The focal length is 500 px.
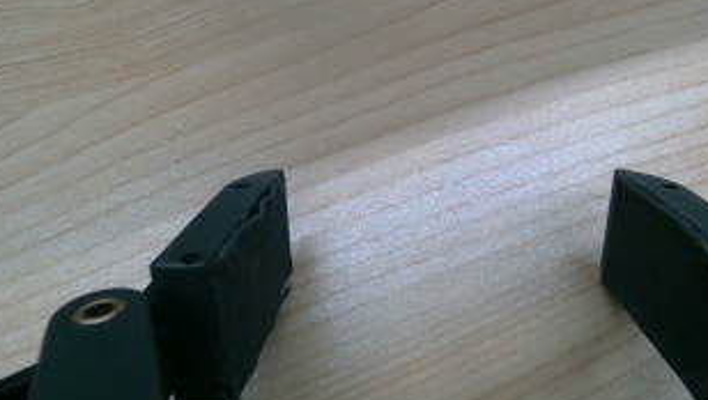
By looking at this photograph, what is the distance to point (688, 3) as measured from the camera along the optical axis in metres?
0.14

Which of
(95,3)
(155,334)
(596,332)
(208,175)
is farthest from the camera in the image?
(95,3)

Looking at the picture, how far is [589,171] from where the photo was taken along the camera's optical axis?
114 mm

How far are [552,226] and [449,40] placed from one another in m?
0.06

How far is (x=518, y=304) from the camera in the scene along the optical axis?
102mm

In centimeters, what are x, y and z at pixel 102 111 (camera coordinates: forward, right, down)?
(13.4, -6.5, -2.3)

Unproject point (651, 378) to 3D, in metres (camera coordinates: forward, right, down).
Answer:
(0.093, 0.058, 0.035)

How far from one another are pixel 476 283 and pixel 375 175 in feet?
0.11

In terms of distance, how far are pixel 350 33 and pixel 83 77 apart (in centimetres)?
7.3

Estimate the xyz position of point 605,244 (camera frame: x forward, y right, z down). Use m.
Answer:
(0.097, 0.051, 0.009)

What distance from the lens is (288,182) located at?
0.12 m

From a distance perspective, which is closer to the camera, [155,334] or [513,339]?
[155,334]

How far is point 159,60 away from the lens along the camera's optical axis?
0.14 m

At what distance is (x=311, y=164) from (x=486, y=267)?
1.87 inches

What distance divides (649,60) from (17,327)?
0.535 feet

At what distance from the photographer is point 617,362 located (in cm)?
9.5

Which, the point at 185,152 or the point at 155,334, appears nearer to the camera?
the point at 155,334

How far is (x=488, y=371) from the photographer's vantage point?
0.10 metres

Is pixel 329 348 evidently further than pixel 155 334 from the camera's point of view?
Yes

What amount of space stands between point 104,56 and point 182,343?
107mm

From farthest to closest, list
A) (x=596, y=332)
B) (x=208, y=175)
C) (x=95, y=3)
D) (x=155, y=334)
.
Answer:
(x=95, y=3) > (x=208, y=175) > (x=596, y=332) > (x=155, y=334)

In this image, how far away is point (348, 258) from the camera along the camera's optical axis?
110 millimetres

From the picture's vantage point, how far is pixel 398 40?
0.14 meters
